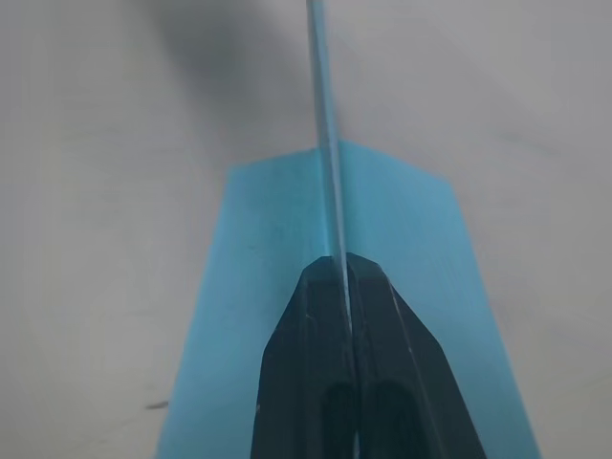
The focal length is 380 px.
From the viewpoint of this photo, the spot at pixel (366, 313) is 6.9 cm away.
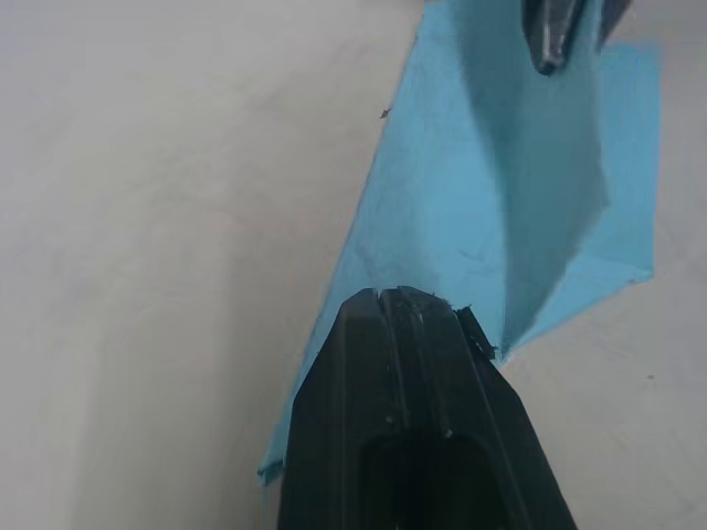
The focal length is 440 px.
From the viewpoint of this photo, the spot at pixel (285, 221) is 11.8 cm away.
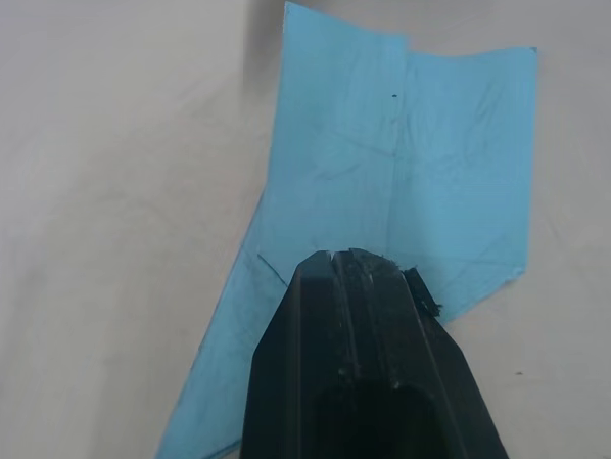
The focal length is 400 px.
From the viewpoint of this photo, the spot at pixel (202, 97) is 15.0 cm away.
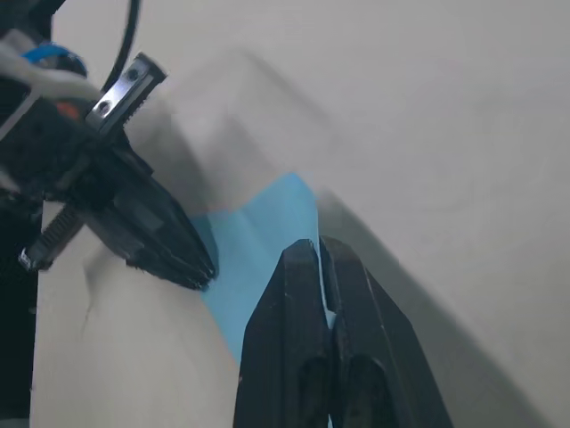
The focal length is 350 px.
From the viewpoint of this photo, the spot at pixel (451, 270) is 11.1 cm away.
